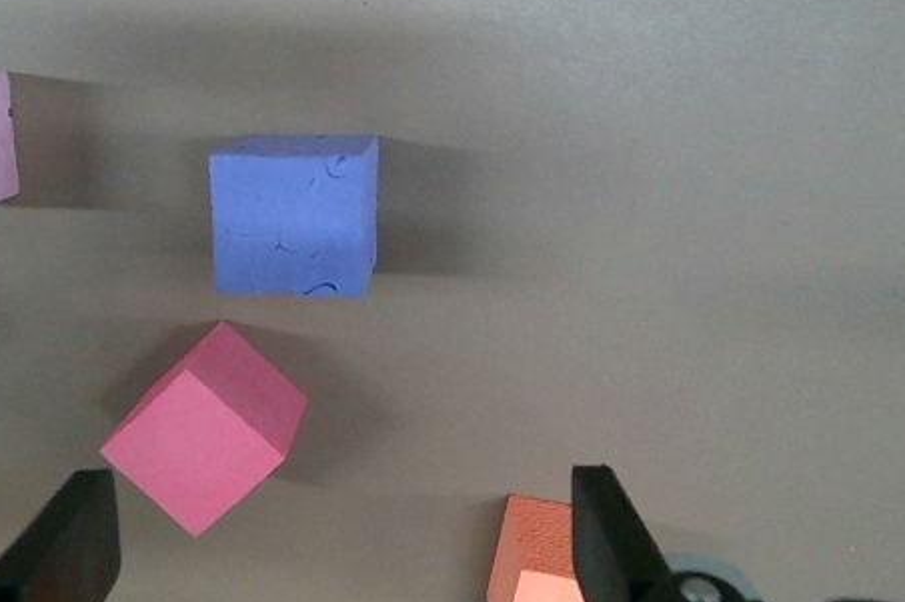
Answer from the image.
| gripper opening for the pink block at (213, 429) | 79 millimeters |
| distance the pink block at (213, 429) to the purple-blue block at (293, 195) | 111 millimeters |
